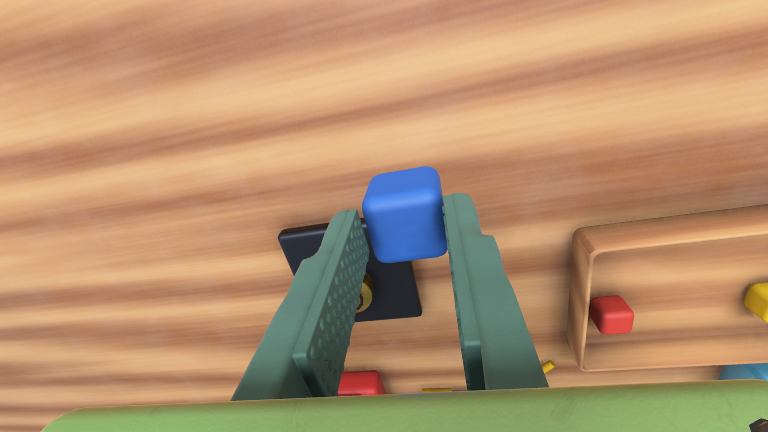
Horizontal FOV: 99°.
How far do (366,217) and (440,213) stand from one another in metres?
0.030

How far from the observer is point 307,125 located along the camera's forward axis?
288mm

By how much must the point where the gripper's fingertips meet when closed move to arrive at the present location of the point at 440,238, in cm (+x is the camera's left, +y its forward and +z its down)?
(-1.4, -1.0, 1.2)

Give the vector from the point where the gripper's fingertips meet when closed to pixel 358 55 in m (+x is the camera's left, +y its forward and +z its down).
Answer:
(0.029, 0.111, -0.124)

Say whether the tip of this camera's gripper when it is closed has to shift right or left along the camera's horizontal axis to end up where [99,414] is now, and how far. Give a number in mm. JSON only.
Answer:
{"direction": "left", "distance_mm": 57}

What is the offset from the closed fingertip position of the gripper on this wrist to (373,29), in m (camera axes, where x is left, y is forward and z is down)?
(0.017, 0.101, -0.139)

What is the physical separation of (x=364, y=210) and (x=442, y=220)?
0.106ft

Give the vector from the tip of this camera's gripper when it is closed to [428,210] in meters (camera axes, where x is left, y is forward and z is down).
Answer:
(-0.008, -0.016, 0.000)

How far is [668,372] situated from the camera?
0.392 m

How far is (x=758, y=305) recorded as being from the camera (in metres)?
0.308

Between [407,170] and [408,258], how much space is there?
0.040 metres

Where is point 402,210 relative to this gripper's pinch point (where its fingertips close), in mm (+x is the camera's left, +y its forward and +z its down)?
(2, -15, 0)

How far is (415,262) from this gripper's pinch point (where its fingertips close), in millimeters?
211

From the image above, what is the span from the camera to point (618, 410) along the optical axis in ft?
0.126

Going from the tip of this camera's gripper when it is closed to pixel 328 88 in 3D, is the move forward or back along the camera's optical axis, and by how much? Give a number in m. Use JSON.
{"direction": "forward", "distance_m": 0.125}

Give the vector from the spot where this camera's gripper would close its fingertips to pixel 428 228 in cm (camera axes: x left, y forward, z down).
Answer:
(-0.9, -1.2, 0.7)

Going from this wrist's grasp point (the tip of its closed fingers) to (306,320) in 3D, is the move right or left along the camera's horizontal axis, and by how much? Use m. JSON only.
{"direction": "left", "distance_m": 0.029}

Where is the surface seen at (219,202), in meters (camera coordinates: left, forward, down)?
(0.169, 0.336, -0.014)

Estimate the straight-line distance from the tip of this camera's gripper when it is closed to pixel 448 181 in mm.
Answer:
165

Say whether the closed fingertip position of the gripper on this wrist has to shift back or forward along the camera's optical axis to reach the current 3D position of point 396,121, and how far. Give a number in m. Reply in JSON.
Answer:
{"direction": "forward", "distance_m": 0.133}
